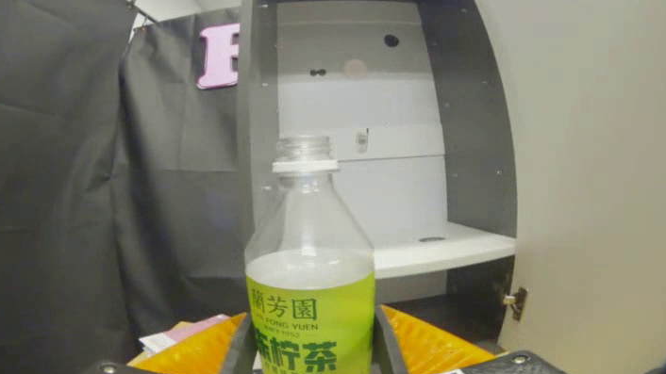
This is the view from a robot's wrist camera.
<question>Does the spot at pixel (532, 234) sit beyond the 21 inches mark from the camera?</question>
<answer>No.</answer>
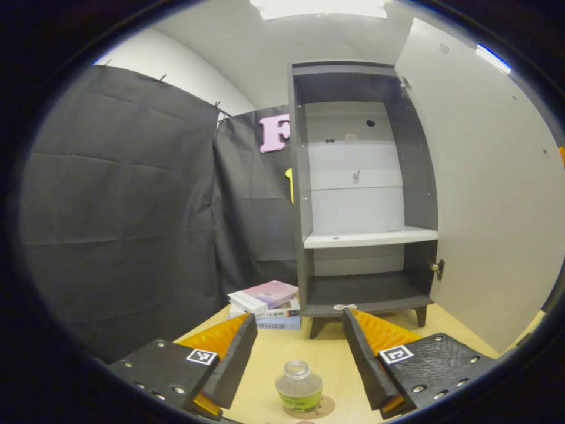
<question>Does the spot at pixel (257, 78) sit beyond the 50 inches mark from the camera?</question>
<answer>Yes.</answer>
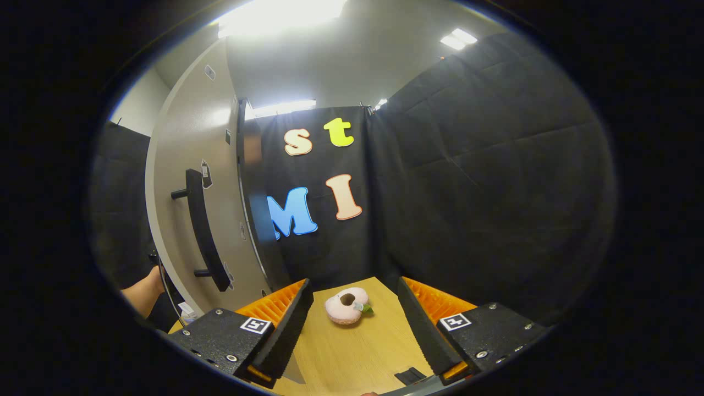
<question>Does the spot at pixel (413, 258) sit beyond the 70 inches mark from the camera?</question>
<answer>No.</answer>
